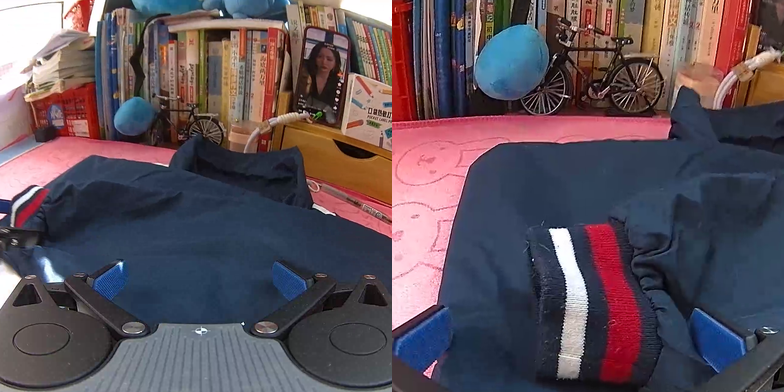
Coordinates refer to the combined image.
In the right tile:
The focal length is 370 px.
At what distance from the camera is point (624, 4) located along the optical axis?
0.37 meters

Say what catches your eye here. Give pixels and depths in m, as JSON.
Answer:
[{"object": "cuff", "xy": [599, 301], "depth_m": 0.140}, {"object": "navy garment", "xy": [747, 217], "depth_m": 0.211}, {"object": "model bicycle", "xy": [599, 72], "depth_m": 0.391}, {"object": "blue plush", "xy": [511, 62], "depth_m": 0.318}]

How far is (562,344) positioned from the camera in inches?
5.24

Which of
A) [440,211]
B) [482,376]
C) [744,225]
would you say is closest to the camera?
[482,376]

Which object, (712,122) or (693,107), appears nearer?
(693,107)

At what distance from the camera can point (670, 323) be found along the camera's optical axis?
0.455 ft

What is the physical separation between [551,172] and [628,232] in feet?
0.29

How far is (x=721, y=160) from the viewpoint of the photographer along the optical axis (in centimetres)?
26.0

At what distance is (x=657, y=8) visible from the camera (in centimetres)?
38.2

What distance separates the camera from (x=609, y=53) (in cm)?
38.3

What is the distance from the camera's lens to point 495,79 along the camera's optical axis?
0.32 m

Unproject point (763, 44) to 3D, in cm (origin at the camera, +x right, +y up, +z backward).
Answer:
(21.9, 19.1, -39.6)

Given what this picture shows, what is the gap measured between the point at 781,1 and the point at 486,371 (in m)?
0.49

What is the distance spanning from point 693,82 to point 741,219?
22.7cm

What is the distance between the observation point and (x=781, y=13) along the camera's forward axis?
0.38 m

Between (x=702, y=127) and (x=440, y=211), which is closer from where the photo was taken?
(x=440, y=211)

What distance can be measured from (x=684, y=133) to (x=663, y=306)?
0.18 m

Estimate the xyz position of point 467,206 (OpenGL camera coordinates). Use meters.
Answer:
(-0.074, -0.006, -0.219)
